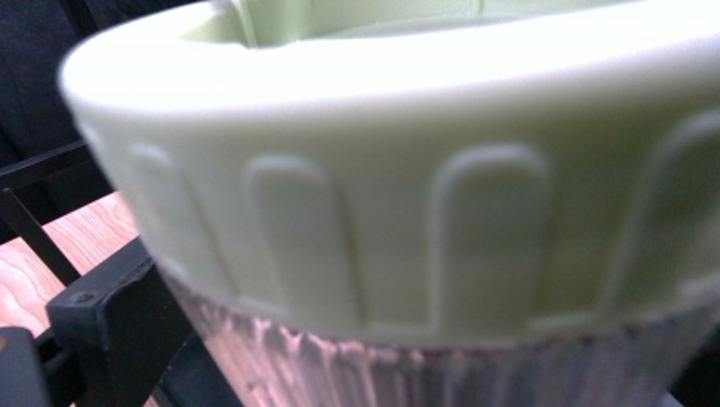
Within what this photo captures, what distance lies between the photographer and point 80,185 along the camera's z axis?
1042 mm

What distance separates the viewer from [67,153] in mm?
212

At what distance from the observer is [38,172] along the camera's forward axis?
0.204m

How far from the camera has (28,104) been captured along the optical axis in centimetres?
91.1

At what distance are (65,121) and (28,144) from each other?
10.2cm

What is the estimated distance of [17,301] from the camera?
0.308 m

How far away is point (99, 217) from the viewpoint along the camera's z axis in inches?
15.87

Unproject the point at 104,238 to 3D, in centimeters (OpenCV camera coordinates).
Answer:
(-25.8, 3.6, 37.0)

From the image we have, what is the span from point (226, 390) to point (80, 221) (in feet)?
1.001

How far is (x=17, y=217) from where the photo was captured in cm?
20.1

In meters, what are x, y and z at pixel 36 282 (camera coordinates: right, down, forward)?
(-0.287, 0.071, 0.326)

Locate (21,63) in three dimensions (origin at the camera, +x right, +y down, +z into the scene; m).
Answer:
(-0.812, -0.336, 0.882)

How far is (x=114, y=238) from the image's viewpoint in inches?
14.53

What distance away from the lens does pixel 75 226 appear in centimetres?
39.3
